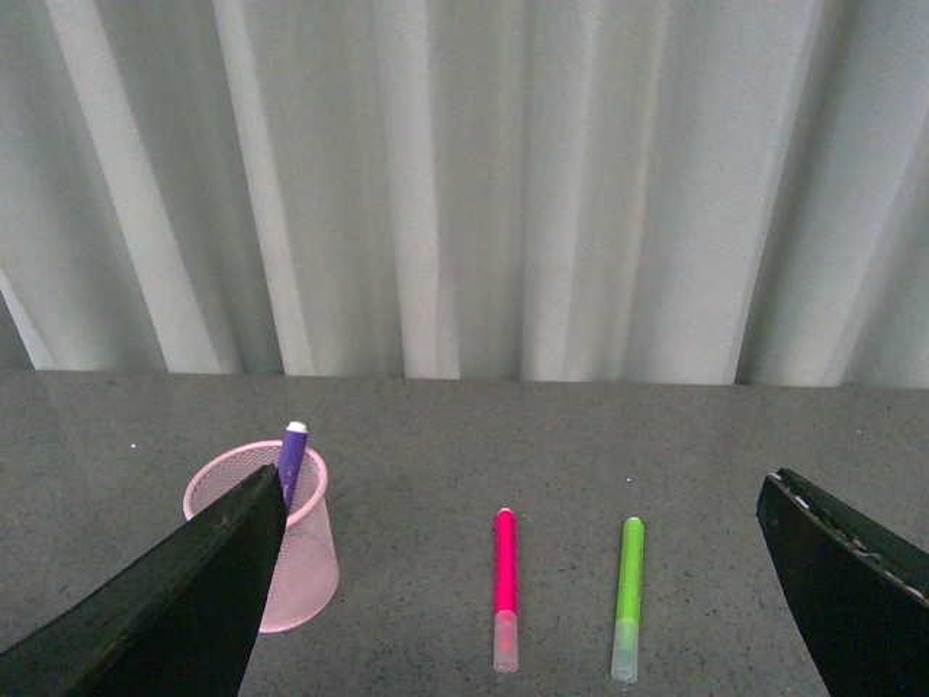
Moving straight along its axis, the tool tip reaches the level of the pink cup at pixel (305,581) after 173 mm.
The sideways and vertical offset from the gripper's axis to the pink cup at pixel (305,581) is 112 mm to the left and 243 mm down.
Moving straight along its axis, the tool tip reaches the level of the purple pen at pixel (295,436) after 151 mm.
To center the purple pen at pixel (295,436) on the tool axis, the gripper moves 92 mm to the left and 108 mm down.
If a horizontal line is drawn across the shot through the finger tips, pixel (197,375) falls above it.
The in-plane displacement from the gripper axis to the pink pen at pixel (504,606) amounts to 18 mm to the right and 274 mm down.
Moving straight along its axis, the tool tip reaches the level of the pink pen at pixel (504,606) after 178 mm.
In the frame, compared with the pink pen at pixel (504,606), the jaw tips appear higher.
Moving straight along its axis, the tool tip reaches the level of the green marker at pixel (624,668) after 135 mm.
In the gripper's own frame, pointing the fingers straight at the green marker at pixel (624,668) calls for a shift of 90 mm to the right and 275 mm down.
